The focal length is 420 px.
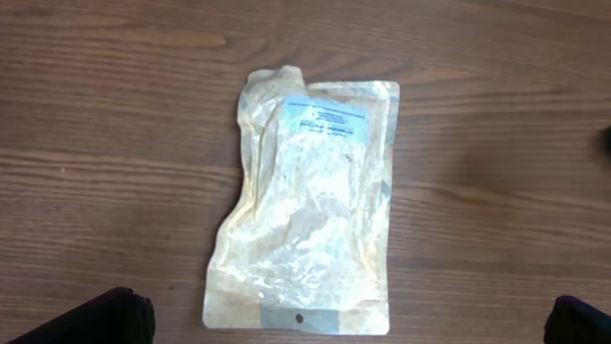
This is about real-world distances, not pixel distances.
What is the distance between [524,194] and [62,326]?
432 mm

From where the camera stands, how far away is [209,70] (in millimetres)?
389

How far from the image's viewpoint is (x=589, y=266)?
1.362 feet

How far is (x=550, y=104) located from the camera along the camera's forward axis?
1.430ft

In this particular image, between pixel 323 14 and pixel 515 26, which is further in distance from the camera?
pixel 515 26

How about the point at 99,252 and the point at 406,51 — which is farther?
the point at 406,51

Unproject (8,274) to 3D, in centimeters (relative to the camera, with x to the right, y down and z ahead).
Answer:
(-22.7, 7.9, 34.5)

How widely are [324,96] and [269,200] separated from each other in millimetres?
110

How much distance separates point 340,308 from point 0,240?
27.3cm

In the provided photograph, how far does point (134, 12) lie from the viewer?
0.388 meters

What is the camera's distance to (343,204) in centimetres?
36.0

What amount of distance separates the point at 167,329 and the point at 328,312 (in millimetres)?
131

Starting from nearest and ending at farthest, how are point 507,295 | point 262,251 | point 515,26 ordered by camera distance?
point 262,251 → point 507,295 → point 515,26

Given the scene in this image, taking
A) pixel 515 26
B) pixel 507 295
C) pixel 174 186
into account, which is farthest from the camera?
pixel 515 26

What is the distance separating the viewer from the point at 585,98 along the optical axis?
0.444 meters

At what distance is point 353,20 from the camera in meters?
0.417

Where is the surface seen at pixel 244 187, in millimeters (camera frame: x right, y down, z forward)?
(-48, 12, 348)

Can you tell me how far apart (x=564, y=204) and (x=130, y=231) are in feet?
1.384

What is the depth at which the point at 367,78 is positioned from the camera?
0.410 m

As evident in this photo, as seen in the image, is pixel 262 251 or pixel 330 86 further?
pixel 330 86

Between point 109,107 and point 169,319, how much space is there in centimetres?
18.5

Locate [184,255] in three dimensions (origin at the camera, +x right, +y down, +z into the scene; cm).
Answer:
(-10.0, 6.9, 36.4)

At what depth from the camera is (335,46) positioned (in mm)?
410
